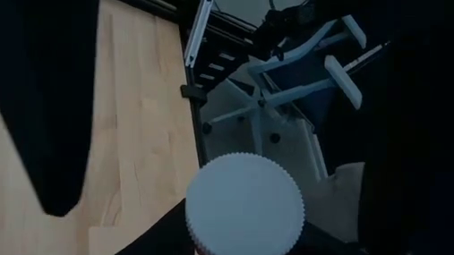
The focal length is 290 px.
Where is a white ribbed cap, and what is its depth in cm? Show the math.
Location: (245, 205)
Opposite edges: (198, 247), (288, 174)
Apparent size = √((288 - 198)² + (247 - 174)²) = 116 px
Actual size ≈ 2.9 cm
Distance = focal length × actual size / apparent size = 290 × 2.9 / 116 = 7.2 cm
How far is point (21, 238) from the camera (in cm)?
33.2
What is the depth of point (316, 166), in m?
2.39
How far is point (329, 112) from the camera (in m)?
1.56
